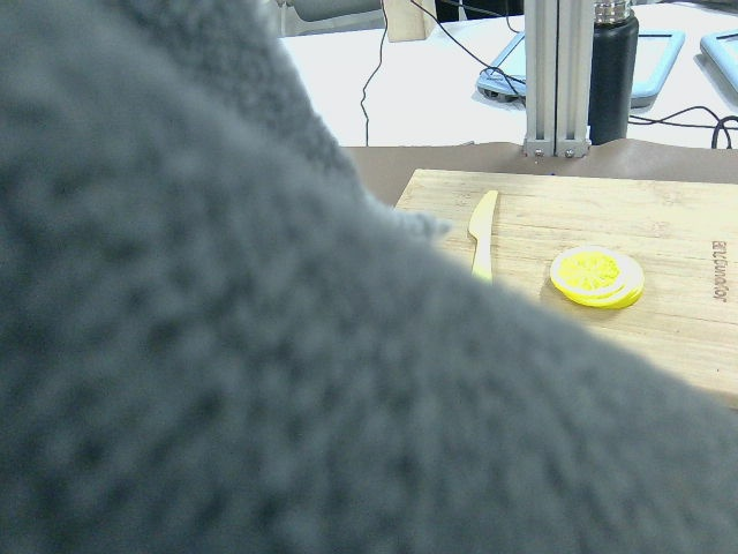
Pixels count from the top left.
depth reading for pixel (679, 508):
6.6 centimeters
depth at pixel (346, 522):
5.3 centimeters
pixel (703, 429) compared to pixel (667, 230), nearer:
pixel (703, 429)
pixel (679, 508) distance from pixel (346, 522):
4.3 centimeters
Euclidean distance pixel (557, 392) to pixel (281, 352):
3.7 centimeters
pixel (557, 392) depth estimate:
7.0 centimeters
